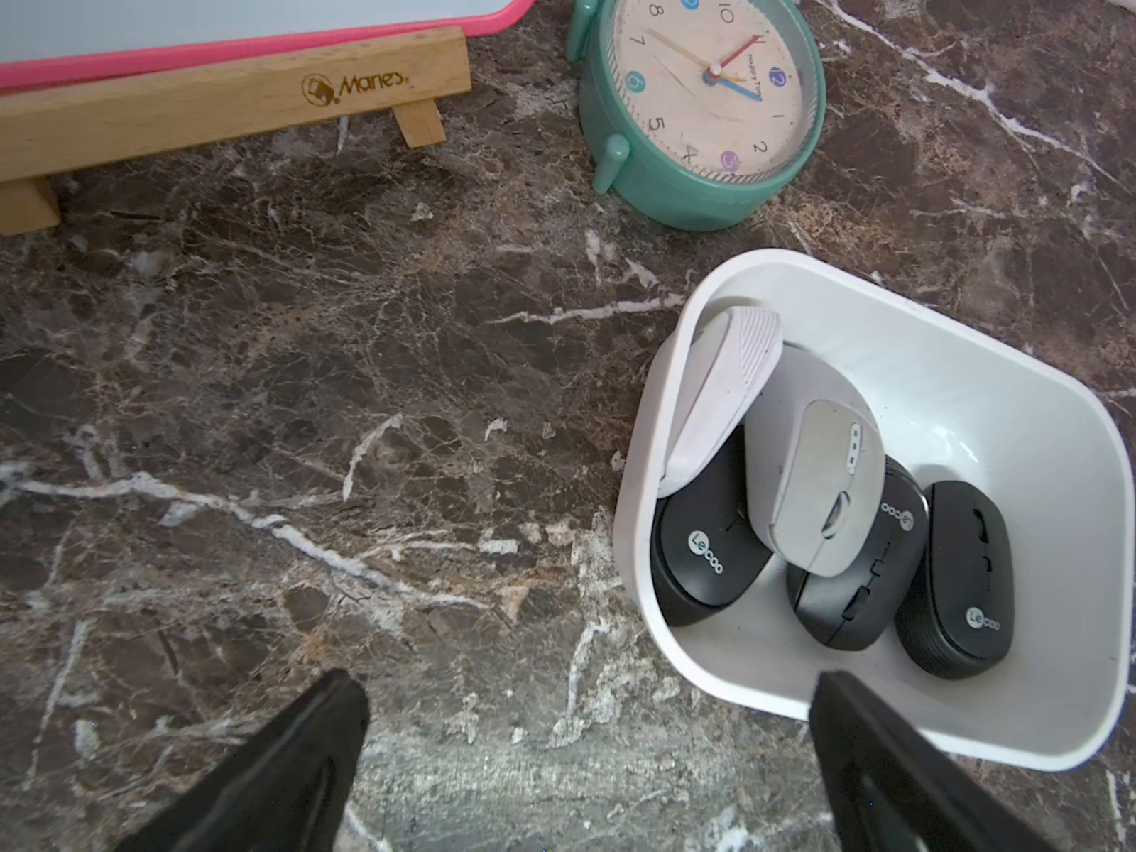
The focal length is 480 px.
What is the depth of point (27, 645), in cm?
17.2
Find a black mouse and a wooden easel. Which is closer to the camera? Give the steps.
Black mouse: at (847, 605), depth ≈ 22.9 cm
Wooden easel: at (213, 96), depth ≈ 15.7 cm
Comparison: 15.7 < 22.9
Closer: wooden easel
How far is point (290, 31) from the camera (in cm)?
16.2
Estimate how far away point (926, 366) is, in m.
0.238
